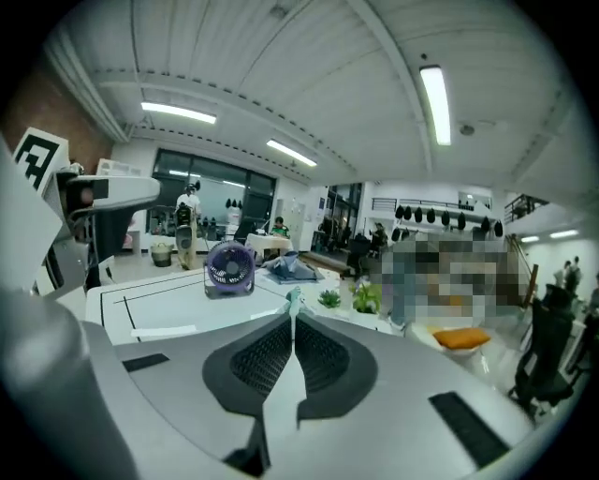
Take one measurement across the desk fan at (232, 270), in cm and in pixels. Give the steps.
Actual size ~ 15.0 cm
Opposite edges: (204, 270), (254, 270)
Apparent size = 254 - 204 = 50 px
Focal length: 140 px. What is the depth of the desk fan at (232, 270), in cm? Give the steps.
Distance from the camera = focal length * actual size / apparent size = 140 * 15.0 / 50 = 42.0 cm
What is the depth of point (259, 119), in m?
1.797
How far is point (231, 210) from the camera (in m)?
3.557
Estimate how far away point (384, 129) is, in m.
1.694
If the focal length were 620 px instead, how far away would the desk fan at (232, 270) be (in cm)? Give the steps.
Distance from the camera = focal length * actual size / apparent size = 620 * 15.0 / 50 = 186.0 cm
